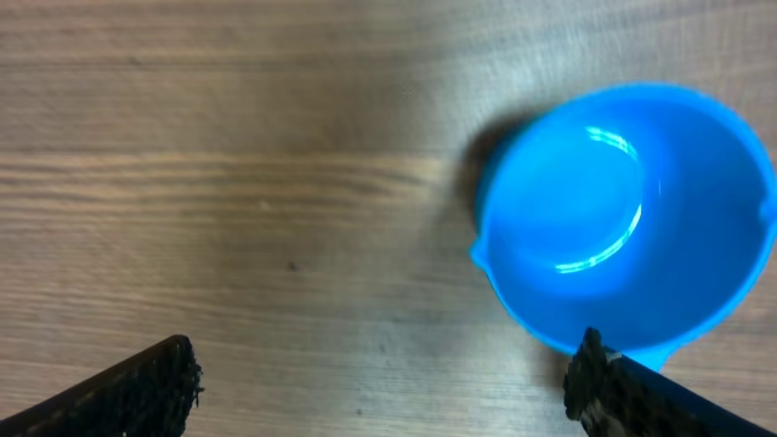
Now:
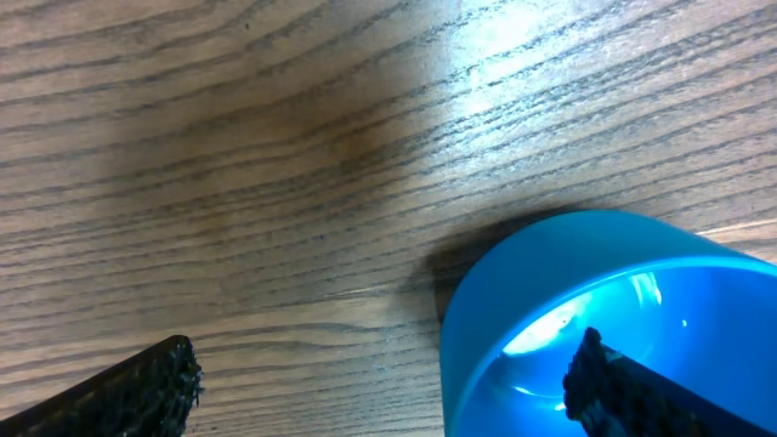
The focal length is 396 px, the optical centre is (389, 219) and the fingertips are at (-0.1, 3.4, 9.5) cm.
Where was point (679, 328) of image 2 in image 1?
[656, 197]
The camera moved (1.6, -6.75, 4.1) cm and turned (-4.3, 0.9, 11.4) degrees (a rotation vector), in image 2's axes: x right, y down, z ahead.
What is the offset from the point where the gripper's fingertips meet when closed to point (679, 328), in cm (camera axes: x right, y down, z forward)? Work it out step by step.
In image 1: (656, 197)
Lens distortion: small
Without the rotation = (656, 197) rotated by (4.3, -0.9, -11.4) degrees = (638, 116)
Parallax in y = 116 - 328 = -212 px
Pixels from centre = 116 - 219 = -103 px
Depth = (focal length × move down - pixels from centre × move ahead) / parallax = (396 × (-6.75) - (-103) × 4.1) / (-212) = (-2673 - (-422.3)) / (-212) = -2250.7 / (-212) = 10.6 cm
Right of the camera ≈ 7.9 cm
Down from the camera ≈ 3.0 cm
From the fingertips = (right, down, depth) - fingertips = (7.9, 3.0, 10.6) - (-0.1, 3.4, 9.5) = (8.0, -0.4, 1.1) cm
Between the fingers? no
